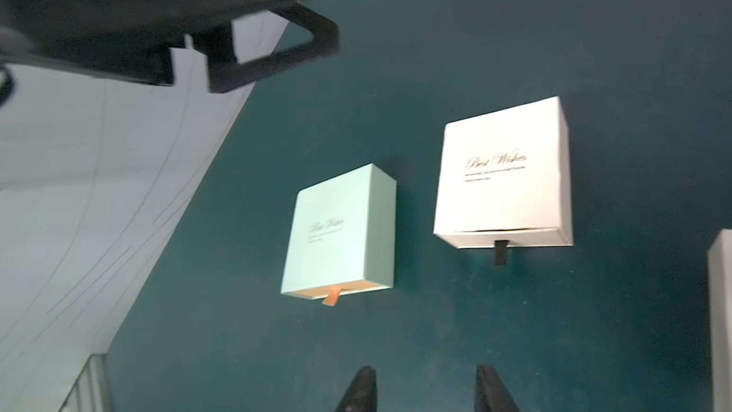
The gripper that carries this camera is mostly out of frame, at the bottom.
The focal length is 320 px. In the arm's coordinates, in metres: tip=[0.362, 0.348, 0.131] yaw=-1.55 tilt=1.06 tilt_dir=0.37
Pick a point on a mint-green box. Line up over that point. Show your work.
Mint-green box: pixel (344, 217)
Going straight down, the gripper lands at: (519, 392)
Error right in the image: about -0.115 m
Error up in the image: about 0.117 m
Image right, in the arm's axes = (cos(yaw), sin(yaw)) = (cos(-1.55), sin(-1.55)) = (0.021, -1.000)
Image up, in the arm's axes = (-sin(yaw), cos(yaw)) = (1.000, 0.021)
Move = error right * image right + error up * image up = -0.115 * (0.021, -1.000) + 0.117 * (1.000, 0.021) = (0.115, 0.117) m
Goal = tip + move = (0.362, 0.348) + (0.115, 0.117) = (0.477, 0.465) m
Length of the move = sqrt(0.115^2 + 0.117^2) = 0.164 m
Already lined up (within 0.02 m)? 0.164 >= 0.02, so no
